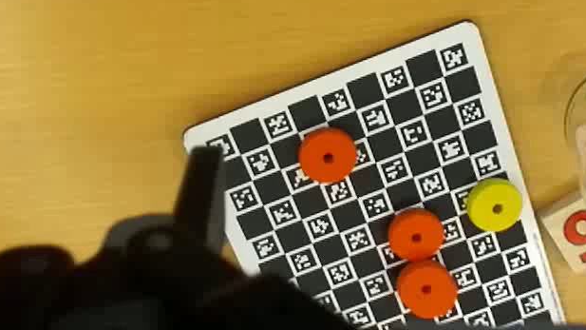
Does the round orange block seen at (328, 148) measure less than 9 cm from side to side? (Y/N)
Y
